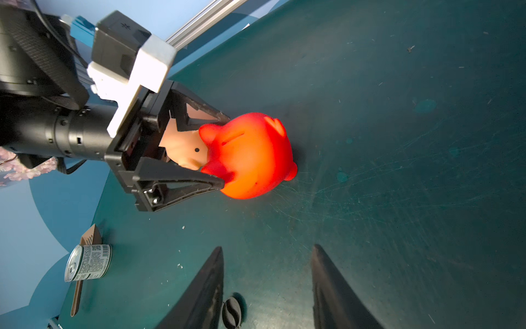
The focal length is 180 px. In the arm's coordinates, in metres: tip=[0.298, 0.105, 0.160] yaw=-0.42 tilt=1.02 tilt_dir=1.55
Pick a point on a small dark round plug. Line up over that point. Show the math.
Small dark round plug: pixel (232, 311)
Going straight down, the gripper lands at: (334, 254)
Offset right in the picture ≈ -0.145 m
Offset up in the picture ≈ -0.069 m
Picture right, in the arm's axes = (cos(yaw), sin(yaw)) = (cos(-0.42), sin(-0.42)) = (0.913, -0.408)
Picture up, in the arm's axes = (-sin(yaw), cos(yaw)) = (0.408, 0.913)
Move = offset right × picture right + offset up × picture up = -0.145 × (0.913, -0.408) + (-0.069) × (0.408, 0.913) = (-0.161, -0.004) m
Goal = tip + move = (0.298, 0.105) + (-0.161, -0.004) = (0.137, 0.101) m
Length of the move = √((-0.161)² + (-0.004)²) = 0.161 m
Lined up to begin with (within 0.02 m)? 0.161 ≥ 0.02, so no
